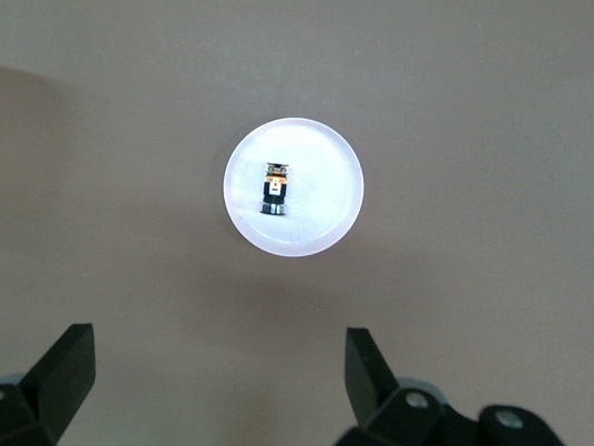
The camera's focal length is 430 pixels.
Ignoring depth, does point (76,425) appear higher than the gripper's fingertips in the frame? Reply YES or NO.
NO
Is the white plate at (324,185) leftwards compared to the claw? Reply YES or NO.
NO
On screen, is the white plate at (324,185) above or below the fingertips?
above
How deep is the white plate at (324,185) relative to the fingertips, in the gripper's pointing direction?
41.8cm
